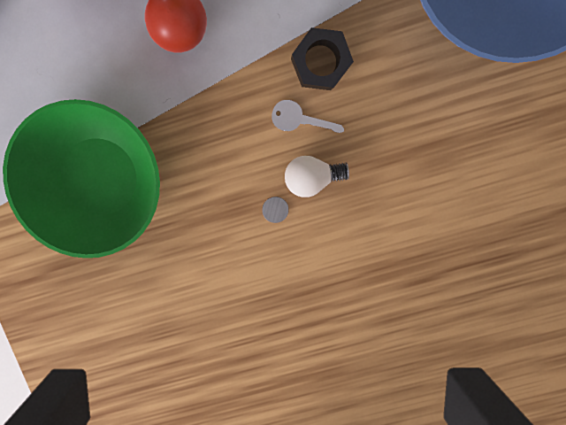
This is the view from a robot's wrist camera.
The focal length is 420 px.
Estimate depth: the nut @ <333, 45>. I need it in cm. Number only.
30.4
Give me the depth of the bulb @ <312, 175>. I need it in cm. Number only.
30.5
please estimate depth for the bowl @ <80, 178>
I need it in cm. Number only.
32.6
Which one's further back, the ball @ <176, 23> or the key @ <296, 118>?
key
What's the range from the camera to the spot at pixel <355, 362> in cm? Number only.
36.6
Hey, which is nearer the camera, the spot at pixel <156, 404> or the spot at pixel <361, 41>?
spot at pixel <361, 41>
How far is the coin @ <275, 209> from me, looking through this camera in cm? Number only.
33.8
